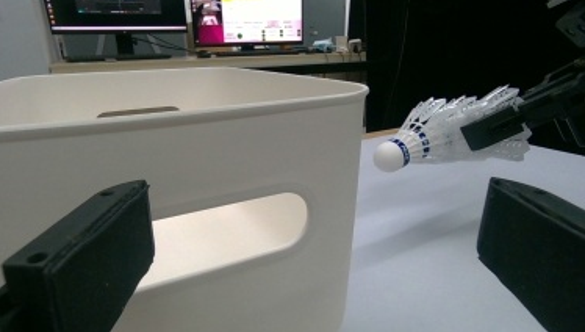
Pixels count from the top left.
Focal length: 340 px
[INFO] the point at (168, 79) distance to camera: 33.7 centimeters
[INFO] the point at (556, 204) distance to camera: 7.7 centimeters
[INFO] the point at (53, 47) distance to camera: 140.3 centimeters
[INFO] the point at (506, 218) distance to camera: 8.5 centimeters
[INFO] the point at (470, 293) distance to camera: 24.3 centimeters
[INFO] the point at (570, 191) distance to camera: 40.7 centimeters
[INFO] straight-line distance the point at (53, 47) to the point at (506, 218): 177.4 centimeters
[INFO] the point at (290, 277) camera distance: 15.6 centimeters
